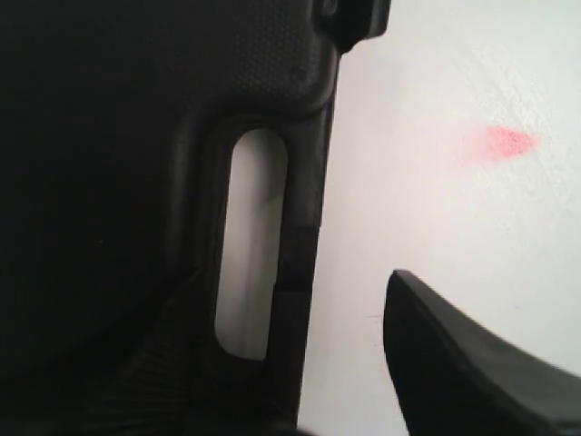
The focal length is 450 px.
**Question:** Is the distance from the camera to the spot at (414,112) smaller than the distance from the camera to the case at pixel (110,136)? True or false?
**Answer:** False.

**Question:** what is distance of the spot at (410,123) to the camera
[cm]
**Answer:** 18.5 cm.

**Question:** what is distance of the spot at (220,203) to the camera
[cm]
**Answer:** The spot at (220,203) sits about 16.9 cm away.

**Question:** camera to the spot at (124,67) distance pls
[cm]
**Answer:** Estimated at 13.8 cm.

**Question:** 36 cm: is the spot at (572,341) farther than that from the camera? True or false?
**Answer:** False.

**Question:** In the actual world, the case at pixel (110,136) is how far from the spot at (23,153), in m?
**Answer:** I get 0.028 m.

